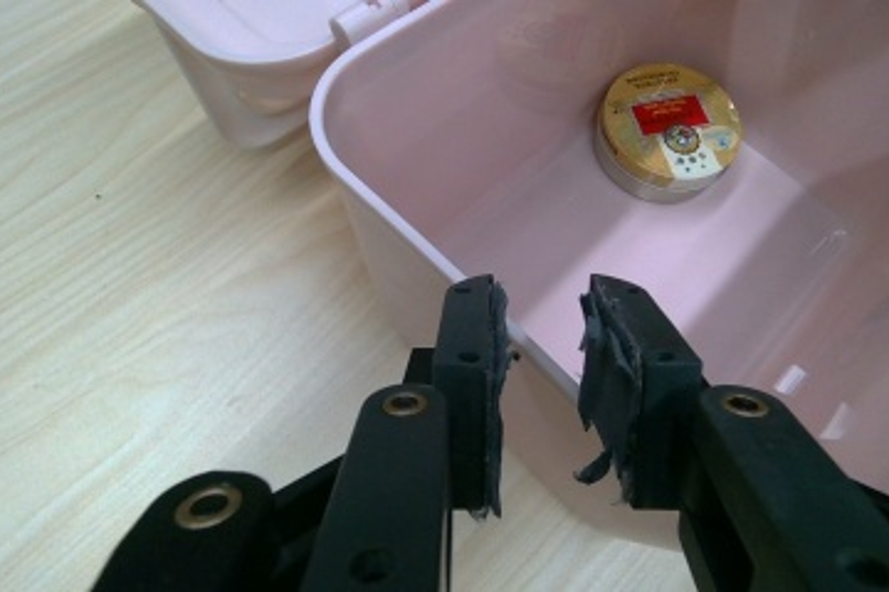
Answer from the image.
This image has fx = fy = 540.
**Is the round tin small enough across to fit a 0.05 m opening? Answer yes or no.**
no

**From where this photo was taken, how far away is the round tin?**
0.257 m

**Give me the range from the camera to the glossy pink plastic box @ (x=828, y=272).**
0.264 m

